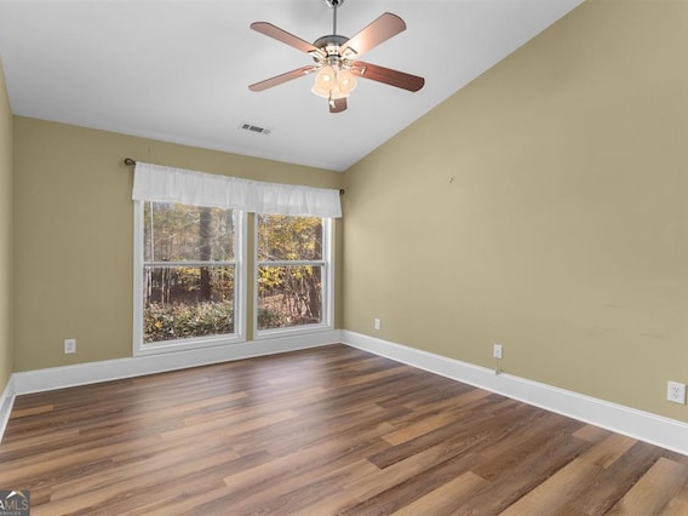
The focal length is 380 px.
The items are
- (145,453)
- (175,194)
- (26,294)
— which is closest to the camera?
(145,453)

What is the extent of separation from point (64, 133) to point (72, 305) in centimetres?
157

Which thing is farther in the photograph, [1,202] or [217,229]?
[217,229]

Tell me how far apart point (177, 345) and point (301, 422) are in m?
1.95

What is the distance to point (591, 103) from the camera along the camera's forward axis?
285 cm

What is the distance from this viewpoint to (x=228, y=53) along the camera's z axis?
2.85m

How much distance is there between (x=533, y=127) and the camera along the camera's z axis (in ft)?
10.5

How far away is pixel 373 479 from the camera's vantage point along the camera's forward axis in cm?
209

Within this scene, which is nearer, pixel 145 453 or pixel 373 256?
pixel 145 453

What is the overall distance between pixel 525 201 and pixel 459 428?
75.8 inches

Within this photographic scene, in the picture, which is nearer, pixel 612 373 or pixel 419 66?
pixel 612 373

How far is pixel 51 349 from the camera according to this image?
3370 millimetres

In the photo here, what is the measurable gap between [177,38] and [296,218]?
261 cm

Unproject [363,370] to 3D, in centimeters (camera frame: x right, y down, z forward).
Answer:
(21, 120, 406)

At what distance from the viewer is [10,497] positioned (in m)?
1.80

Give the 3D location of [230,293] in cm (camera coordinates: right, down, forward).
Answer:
(-134, 42, 446)

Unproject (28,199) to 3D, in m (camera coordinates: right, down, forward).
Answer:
(-2.74, -0.51, 3.27)

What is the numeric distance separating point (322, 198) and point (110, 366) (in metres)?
3.03

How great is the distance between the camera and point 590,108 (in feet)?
9.38

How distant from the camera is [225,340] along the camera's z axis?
171 inches

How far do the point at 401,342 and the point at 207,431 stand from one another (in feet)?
7.93

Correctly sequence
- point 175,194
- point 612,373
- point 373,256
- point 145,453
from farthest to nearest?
point 373,256
point 175,194
point 612,373
point 145,453

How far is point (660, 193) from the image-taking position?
100.0 inches
